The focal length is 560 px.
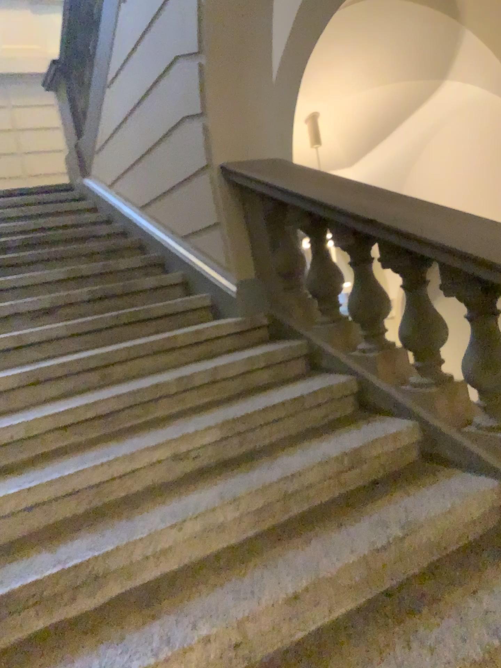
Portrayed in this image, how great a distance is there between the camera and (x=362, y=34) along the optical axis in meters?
4.31

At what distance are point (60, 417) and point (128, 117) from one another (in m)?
2.36

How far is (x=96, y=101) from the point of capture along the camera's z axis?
4.34m

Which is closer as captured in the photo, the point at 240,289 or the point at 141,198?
the point at 240,289

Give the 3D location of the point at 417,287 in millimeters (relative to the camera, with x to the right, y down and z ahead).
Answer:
(618, -146, 2064)

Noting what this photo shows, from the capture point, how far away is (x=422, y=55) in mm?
4473

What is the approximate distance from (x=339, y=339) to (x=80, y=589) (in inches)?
57.7

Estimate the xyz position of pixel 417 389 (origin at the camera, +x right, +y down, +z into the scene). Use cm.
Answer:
(65, 24, 216)

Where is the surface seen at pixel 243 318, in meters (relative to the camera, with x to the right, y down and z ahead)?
(-0.03, -0.04, 2.93)

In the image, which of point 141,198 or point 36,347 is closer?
point 36,347

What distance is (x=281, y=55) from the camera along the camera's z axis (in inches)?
119

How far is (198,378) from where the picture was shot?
243 centimetres

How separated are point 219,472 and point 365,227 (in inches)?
40.9

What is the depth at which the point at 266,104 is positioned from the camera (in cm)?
299

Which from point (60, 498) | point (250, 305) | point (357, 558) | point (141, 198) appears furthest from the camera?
point (141, 198)

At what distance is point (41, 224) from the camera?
4.21 m

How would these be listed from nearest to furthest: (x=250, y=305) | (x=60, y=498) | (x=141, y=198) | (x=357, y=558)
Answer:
(x=357, y=558)
(x=60, y=498)
(x=250, y=305)
(x=141, y=198)

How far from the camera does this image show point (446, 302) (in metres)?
1.92

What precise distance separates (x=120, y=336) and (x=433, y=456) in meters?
1.59

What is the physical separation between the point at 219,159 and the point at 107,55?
1740mm

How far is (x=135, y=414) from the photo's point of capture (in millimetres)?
2242

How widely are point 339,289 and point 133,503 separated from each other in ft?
4.23
